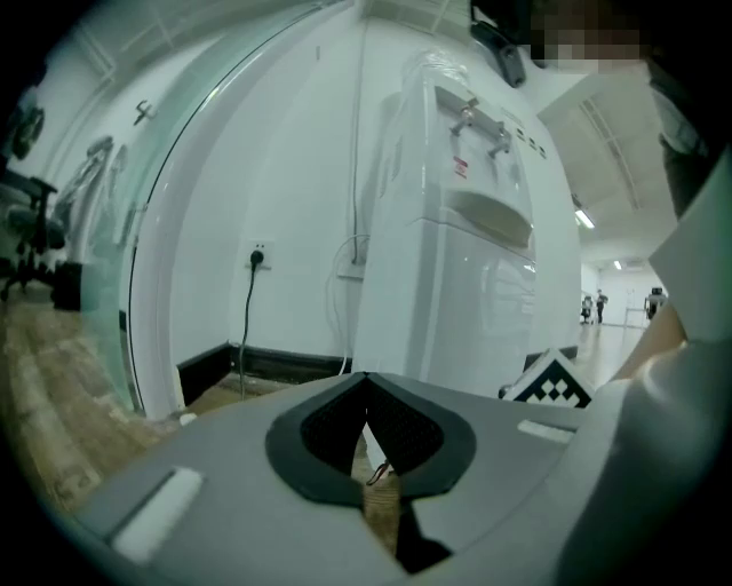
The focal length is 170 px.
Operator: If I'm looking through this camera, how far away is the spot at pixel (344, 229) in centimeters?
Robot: Around 49.3 cm
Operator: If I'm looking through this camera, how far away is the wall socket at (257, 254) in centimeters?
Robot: Around 44.9 cm
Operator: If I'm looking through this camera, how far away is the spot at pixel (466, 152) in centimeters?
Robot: Around 26.3 cm
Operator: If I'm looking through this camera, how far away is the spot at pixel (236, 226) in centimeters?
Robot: Around 42.3 cm
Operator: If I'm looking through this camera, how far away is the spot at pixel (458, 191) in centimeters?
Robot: Around 20.2 cm
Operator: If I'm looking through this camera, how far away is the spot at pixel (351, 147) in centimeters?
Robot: Around 49.0 cm
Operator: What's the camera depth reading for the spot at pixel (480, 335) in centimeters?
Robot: Around 22.2 cm
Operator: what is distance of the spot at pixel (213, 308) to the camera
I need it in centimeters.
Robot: Around 38.8 cm
